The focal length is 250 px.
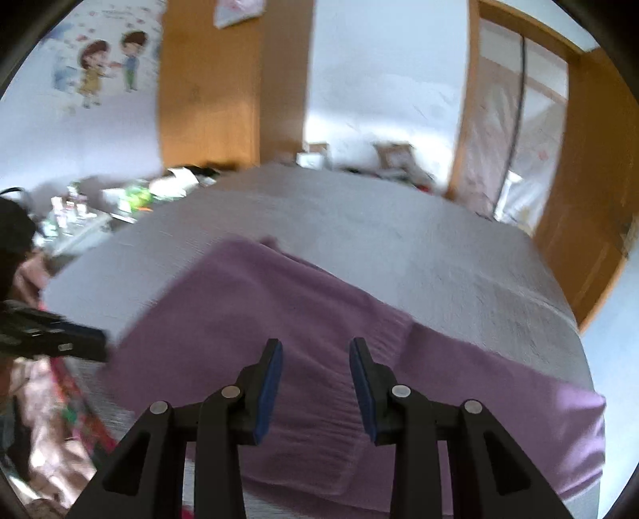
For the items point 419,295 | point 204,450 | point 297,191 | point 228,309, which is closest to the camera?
point 204,450

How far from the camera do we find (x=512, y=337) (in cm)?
18.3

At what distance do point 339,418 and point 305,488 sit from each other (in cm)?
5.3

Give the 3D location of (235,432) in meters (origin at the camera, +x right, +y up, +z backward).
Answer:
(-0.025, -0.047, -0.061)

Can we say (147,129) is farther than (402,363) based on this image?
Yes

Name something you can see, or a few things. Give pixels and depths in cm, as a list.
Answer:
- purple garment [280, 304]: 20.7 cm

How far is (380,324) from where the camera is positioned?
0.637 feet

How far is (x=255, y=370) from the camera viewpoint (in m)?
0.088

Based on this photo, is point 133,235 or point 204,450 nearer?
point 204,450

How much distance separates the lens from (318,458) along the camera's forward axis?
0.120 metres

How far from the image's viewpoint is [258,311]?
199 mm

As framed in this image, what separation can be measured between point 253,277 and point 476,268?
0.265 meters

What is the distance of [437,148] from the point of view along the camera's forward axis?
1.142m

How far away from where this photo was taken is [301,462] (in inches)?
4.65

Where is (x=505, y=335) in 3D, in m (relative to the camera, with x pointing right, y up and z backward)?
(0.186, -0.056, -0.186)

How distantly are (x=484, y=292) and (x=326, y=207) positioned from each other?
0.258 meters

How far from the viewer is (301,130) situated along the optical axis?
3.615ft

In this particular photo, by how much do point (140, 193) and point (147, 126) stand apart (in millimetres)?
629
